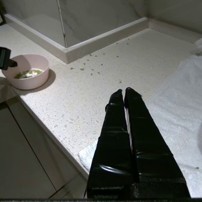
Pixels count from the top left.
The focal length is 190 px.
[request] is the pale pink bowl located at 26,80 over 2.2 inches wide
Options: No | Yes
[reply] Yes
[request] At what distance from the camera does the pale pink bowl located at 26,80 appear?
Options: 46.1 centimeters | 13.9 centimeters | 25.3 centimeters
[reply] 46.1 centimeters
